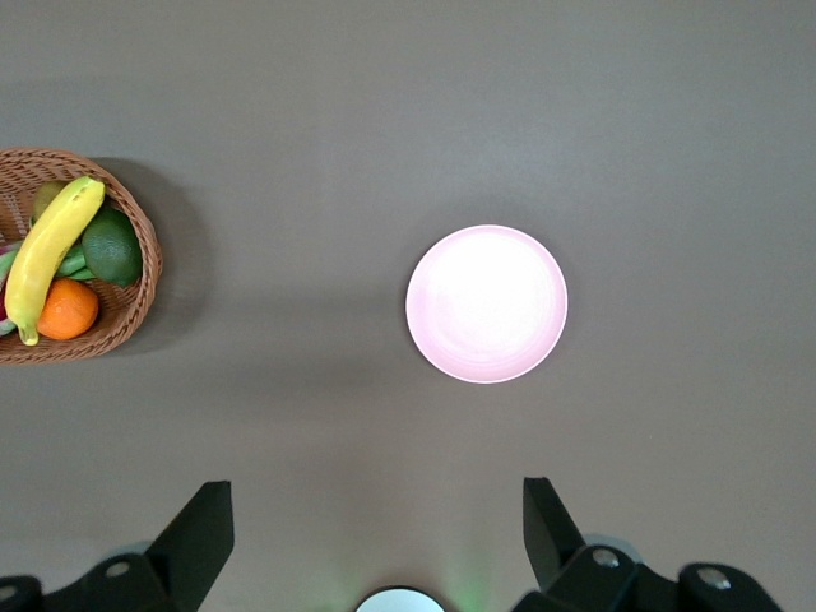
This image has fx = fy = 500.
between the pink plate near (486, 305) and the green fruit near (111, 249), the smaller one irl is the green fruit.
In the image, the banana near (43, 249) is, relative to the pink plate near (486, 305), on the left.
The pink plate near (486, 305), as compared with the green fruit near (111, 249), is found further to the right in the image.
